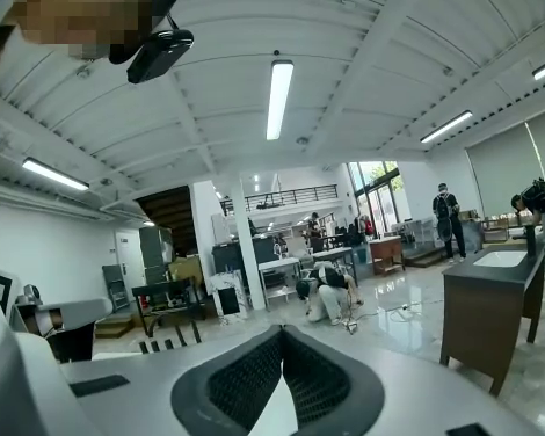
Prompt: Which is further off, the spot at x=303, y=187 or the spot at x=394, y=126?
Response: That's the spot at x=303, y=187.

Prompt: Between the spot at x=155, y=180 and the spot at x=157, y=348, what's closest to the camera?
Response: Going with the spot at x=157, y=348.

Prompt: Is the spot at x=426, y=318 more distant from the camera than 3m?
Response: No

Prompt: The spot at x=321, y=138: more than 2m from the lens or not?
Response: Yes

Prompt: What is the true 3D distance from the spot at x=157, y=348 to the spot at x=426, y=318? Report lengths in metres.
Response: They're about 2.44m apart.

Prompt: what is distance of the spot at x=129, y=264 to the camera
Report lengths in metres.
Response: It's roughly 4.01m from the lens.

